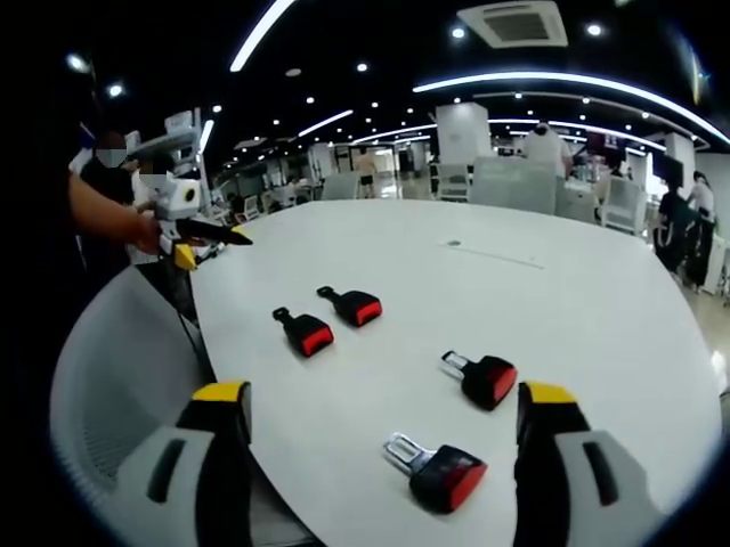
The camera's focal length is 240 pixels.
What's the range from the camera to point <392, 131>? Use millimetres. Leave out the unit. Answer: 5665
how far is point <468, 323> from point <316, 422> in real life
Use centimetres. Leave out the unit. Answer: 24.3
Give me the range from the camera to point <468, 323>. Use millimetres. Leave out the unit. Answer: 328
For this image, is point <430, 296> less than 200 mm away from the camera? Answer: No.
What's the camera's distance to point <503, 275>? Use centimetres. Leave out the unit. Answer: 43.9
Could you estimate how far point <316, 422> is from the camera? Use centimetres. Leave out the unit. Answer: 21.2
